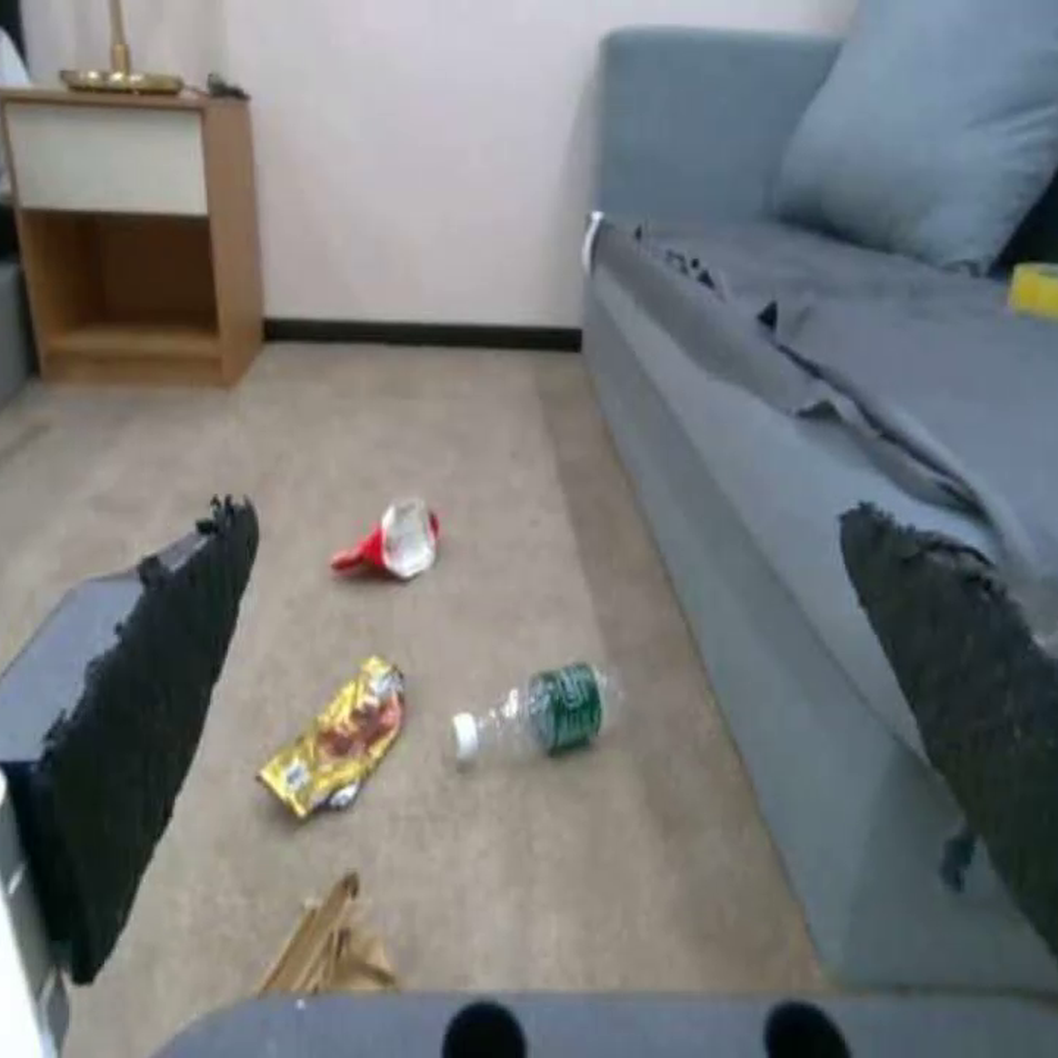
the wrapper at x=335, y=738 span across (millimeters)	73
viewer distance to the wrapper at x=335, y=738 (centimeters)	71.6
